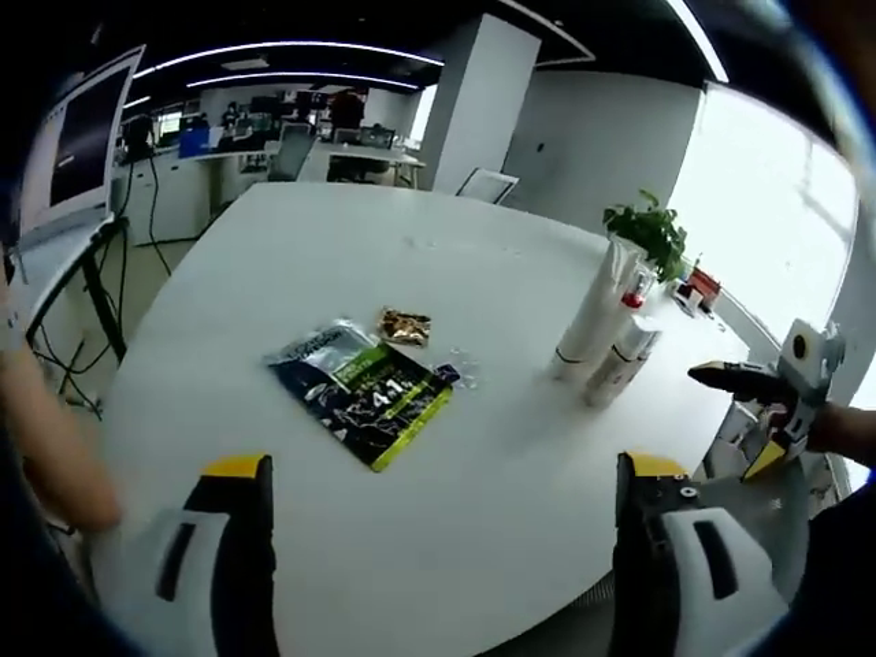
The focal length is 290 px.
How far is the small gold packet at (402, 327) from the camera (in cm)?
35.3
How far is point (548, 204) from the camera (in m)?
2.99
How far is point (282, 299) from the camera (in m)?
0.33
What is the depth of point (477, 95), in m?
2.14
